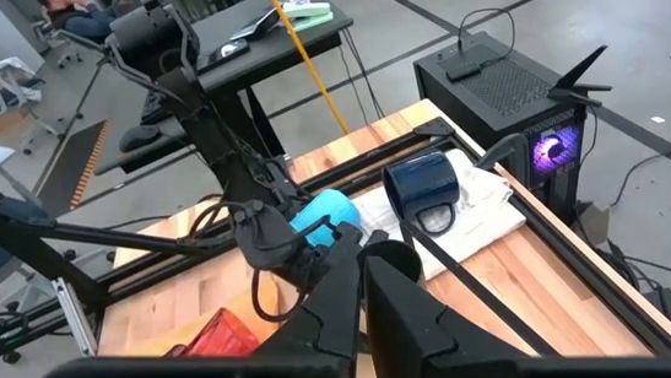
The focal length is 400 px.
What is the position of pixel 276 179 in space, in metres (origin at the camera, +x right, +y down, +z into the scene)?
(-0.108, -0.016, 0.729)

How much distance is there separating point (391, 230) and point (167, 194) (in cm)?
217.3

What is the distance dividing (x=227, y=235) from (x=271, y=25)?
2.193 ft

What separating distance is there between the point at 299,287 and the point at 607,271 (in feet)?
1.246

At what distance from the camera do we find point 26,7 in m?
4.604

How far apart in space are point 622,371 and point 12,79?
15.915 feet

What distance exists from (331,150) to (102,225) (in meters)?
2.183

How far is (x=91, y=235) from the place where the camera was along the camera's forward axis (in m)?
0.640

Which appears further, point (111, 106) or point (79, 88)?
point (79, 88)

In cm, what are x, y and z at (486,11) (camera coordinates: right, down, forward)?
(108.6, -127.6, 292.1)

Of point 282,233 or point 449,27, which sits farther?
point 449,27

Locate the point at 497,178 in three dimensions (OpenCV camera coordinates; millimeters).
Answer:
(252, -16, 626)

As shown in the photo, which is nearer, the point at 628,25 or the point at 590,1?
the point at 628,25

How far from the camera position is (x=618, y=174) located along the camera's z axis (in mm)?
1620

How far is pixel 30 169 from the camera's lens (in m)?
3.398

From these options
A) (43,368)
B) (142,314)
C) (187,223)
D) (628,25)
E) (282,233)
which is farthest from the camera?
(628,25)

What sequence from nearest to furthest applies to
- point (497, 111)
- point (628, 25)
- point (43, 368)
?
point (497, 111) → point (43, 368) → point (628, 25)

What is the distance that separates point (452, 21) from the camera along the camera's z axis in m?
3.005

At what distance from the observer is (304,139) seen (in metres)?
2.430

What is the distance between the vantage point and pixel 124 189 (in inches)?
105.64

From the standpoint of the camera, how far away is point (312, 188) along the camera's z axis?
0.779 meters

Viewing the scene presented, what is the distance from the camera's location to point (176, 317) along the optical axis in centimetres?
66.3

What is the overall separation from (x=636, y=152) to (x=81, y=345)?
201.0cm
